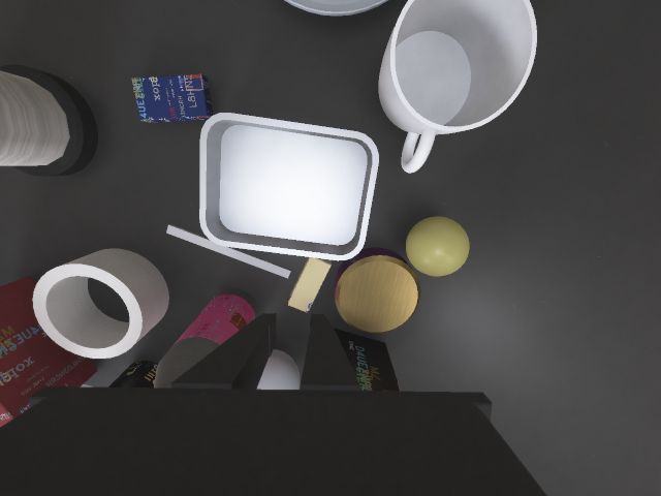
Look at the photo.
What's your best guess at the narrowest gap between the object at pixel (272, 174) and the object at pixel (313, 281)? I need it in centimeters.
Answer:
0.4 centimeters
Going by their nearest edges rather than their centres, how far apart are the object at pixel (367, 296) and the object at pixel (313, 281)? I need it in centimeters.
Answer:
1.1 centimeters
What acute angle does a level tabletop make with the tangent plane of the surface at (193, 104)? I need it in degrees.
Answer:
0°
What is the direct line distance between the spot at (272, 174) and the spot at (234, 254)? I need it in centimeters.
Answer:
9.3 centimeters
